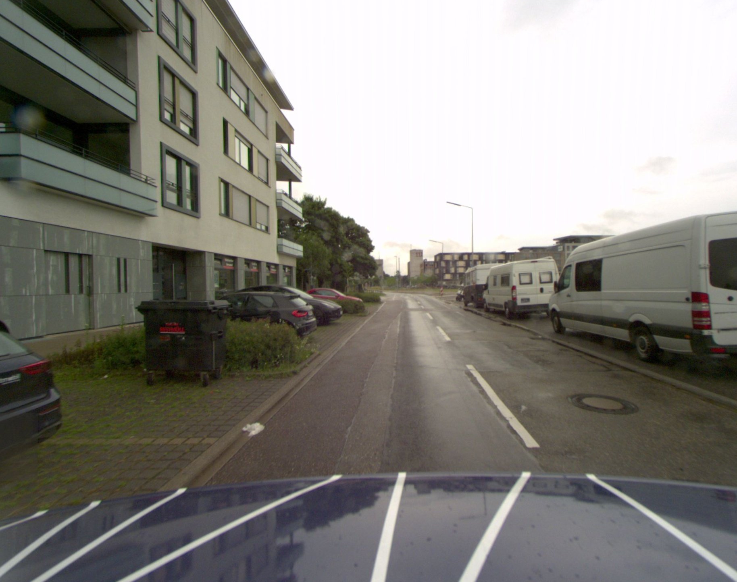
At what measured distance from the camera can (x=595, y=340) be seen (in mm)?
9629

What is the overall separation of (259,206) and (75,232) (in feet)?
49.0

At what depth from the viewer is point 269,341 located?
711 centimetres

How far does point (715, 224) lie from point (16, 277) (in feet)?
49.7

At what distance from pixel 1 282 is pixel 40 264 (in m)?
1.09

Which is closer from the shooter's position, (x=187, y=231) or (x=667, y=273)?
(x=667, y=273)

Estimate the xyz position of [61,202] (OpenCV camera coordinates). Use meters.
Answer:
(-8.82, -2.55, 11.52)

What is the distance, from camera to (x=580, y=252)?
9115mm

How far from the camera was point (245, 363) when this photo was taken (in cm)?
689

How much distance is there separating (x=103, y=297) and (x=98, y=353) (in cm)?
708

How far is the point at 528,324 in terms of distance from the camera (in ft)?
45.7

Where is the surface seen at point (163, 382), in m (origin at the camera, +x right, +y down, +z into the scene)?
(-3.38, 1.52, 6.46)

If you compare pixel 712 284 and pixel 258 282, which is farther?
pixel 258 282

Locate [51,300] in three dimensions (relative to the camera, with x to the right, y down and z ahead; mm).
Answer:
(-8968, 284, 11401)

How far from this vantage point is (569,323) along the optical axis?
9.91 m

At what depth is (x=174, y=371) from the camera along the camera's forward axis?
19.7 feet

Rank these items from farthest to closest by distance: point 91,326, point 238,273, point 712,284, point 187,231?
point 238,273 > point 187,231 > point 91,326 > point 712,284

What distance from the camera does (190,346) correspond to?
5.95m

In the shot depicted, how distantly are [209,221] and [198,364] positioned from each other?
606 inches

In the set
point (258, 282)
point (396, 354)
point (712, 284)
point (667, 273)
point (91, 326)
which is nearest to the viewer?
point (712, 284)

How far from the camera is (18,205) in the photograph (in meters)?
10.4

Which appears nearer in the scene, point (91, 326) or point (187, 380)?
point (187, 380)

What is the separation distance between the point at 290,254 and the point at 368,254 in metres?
31.2
